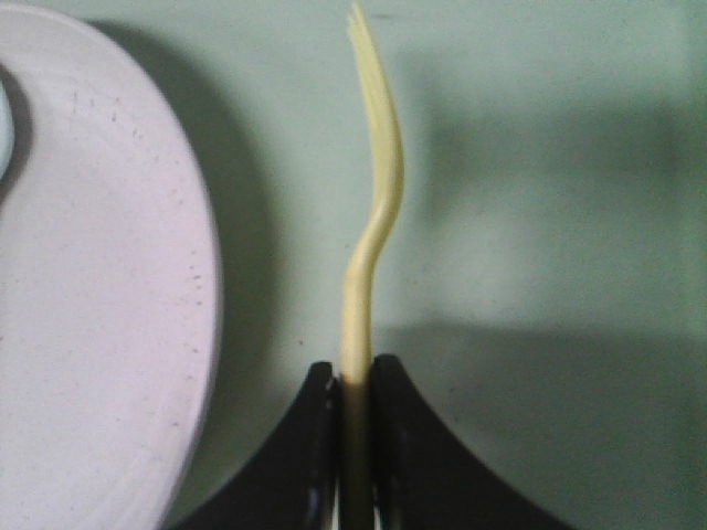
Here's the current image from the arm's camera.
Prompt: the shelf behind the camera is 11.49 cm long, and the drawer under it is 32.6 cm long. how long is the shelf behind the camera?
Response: 11.49 cm

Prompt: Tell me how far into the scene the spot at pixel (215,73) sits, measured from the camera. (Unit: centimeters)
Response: 17.7 centimetres

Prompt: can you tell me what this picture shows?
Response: a black gripper is holding a thin, curved yellow utensil that looks like a fork seen from the side, with a pale pinkish round dish off to the left.

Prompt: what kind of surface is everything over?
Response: it's a plain, dull green surface with some shadows on it.

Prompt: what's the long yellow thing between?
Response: the black gripper fingers

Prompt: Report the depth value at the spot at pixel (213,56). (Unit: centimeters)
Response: 17.8 centimetres

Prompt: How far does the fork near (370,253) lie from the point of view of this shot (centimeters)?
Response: 12.6 centimetres

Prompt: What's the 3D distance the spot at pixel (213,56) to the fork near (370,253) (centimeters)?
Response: 9.6 centimetres

